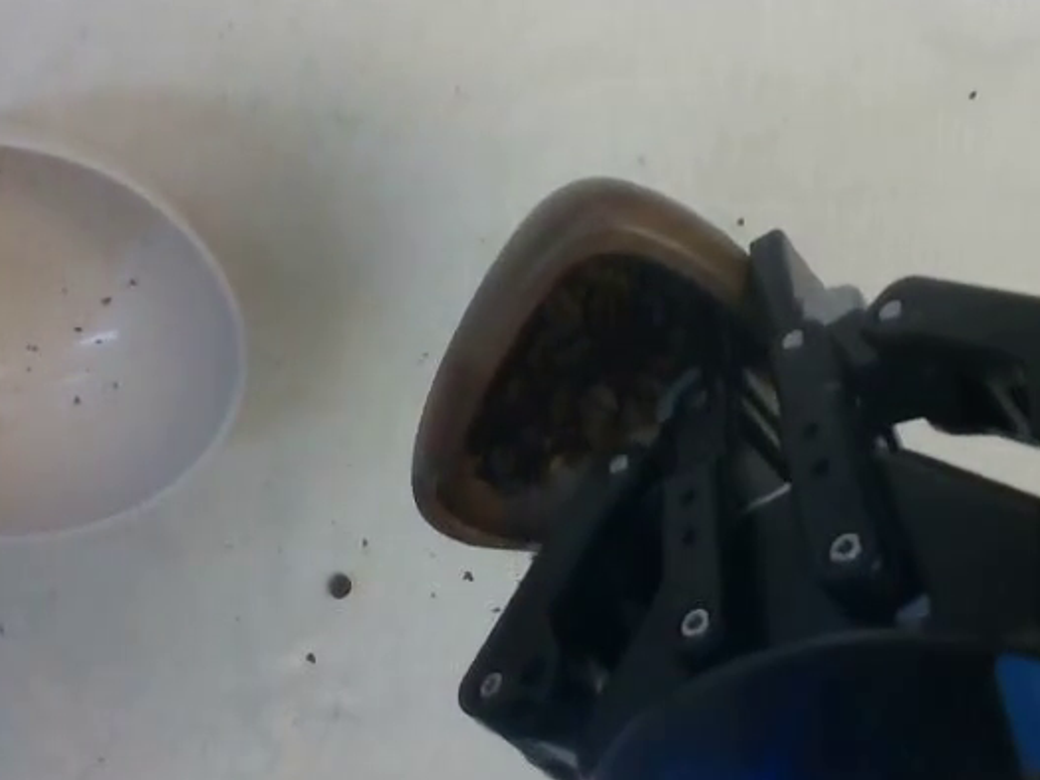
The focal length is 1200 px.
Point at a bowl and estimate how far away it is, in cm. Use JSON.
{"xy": [106, 330], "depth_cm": 37.2}
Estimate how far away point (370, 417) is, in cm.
42.5
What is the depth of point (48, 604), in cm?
42.7
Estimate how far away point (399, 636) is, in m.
0.488
